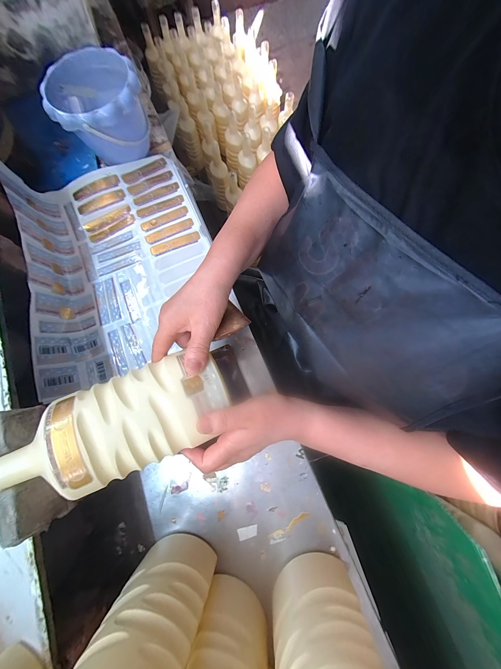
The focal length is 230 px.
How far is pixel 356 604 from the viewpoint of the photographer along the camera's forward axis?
24.6cm

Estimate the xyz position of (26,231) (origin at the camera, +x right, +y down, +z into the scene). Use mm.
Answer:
(-349, -160, 358)

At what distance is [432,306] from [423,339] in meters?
0.027

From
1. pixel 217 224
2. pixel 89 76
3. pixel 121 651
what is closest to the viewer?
pixel 121 651

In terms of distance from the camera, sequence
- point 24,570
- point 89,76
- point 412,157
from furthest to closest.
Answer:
point 89,76 → point 24,570 → point 412,157

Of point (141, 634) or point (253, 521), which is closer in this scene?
point (141, 634)

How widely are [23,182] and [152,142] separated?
0.814 feet

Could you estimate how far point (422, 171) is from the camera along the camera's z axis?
151 mm

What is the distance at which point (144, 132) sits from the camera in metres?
0.418

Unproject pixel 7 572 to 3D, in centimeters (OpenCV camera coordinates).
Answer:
(-23.2, 22.7, 22.0)

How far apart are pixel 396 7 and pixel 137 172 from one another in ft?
1.526

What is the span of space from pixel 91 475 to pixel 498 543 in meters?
0.591

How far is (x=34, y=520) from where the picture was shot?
0.215 metres

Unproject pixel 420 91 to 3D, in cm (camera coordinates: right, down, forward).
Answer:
(10.4, -14.9, 14.1)

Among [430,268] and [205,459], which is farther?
[205,459]

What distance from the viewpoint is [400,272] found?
17.2cm

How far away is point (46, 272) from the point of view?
36.8cm

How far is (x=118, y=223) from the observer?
440 millimetres

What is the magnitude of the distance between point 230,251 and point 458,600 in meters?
0.622

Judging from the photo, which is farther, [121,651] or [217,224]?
[217,224]

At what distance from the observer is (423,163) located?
150 millimetres

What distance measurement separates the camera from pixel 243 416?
0.775 feet

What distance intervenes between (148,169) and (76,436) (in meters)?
0.490
